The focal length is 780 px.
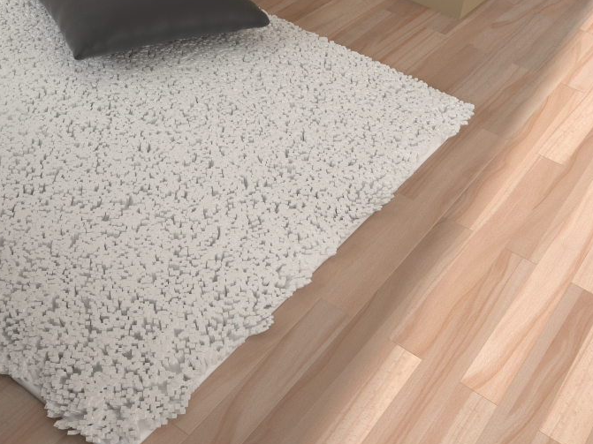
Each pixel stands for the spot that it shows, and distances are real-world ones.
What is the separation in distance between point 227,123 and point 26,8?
852mm

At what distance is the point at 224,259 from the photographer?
5.72 ft

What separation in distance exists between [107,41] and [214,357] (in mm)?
1010

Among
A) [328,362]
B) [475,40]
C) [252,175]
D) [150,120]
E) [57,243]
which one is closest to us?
[328,362]

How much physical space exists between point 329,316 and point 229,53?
3.30 feet

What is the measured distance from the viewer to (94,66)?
2.26 metres

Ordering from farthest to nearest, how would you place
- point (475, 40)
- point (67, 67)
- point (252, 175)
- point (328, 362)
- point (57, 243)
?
point (475, 40), point (67, 67), point (252, 175), point (57, 243), point (328, 362)

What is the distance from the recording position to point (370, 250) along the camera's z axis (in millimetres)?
1847

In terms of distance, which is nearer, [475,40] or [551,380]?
[551,380]

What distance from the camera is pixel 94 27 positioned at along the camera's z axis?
2130 millimetres

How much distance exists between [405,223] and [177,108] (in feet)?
2.30

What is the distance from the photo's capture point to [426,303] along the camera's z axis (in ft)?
5.72

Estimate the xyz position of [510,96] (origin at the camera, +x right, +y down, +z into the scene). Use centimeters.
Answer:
(67, -39, 238)

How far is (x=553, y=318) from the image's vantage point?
1.74 meters

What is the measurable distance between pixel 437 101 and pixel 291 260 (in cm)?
78

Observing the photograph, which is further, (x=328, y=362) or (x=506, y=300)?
(x=506, y=300)

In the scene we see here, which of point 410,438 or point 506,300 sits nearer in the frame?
point 410,438

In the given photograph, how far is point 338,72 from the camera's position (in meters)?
2.33

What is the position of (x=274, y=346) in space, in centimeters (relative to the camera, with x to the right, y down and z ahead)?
(-4, 25, 163)

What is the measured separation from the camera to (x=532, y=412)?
156cm

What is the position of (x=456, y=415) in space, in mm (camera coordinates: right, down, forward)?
(310, 370, 1546)

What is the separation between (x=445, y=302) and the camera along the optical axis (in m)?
1.75

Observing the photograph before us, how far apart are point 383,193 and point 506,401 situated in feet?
1.99
